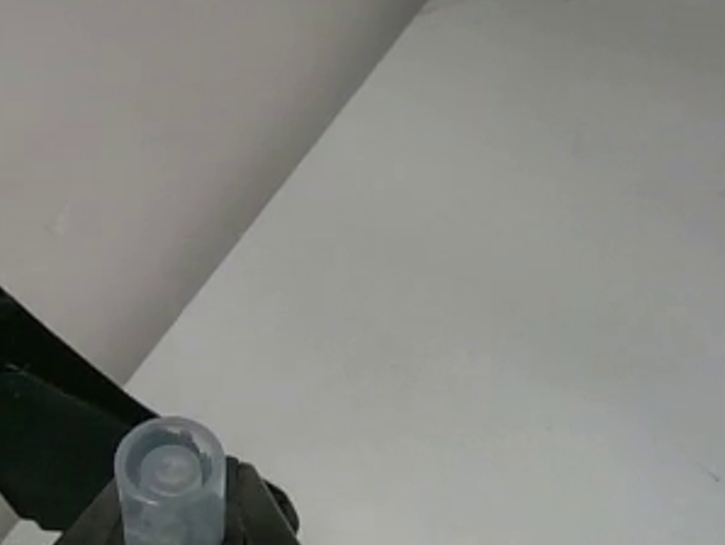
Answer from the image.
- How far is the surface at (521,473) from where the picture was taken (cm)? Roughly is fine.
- Approx. 50 centimetres.
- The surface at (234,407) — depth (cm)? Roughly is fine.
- Approx. 65 centimetres.
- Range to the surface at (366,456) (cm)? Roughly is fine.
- Approx. 56 centimetres.
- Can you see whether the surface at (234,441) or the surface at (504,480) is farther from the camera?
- The surface at (234,441).
